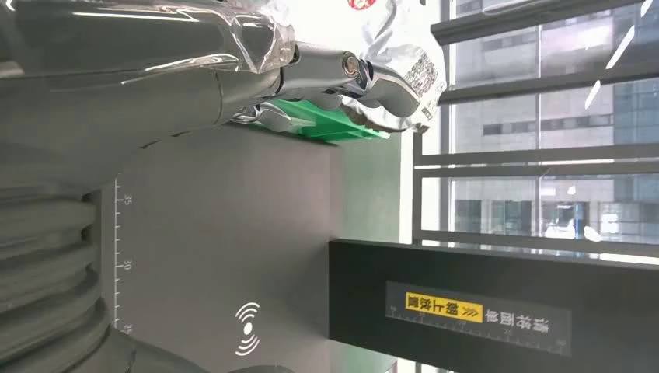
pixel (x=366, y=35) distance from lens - 25.4 cm
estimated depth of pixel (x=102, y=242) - 21.1 cm
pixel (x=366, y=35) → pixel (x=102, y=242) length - 23.3 cm
